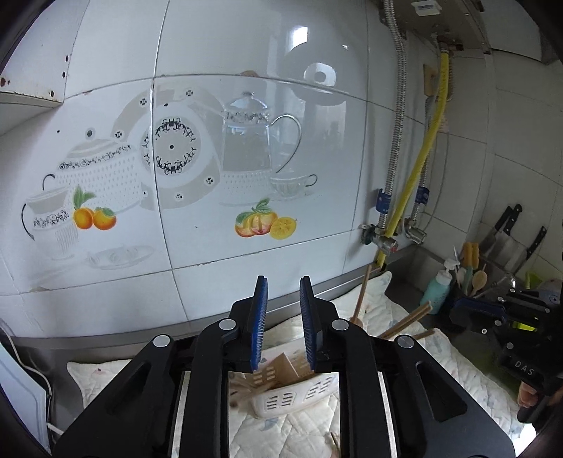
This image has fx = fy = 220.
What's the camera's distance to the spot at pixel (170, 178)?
22.8 cm
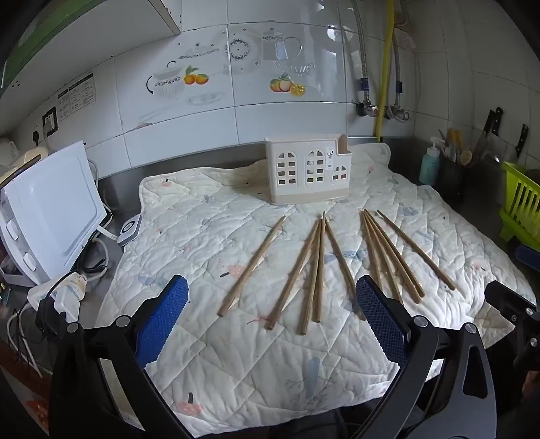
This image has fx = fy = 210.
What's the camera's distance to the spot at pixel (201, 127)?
49.9 cm
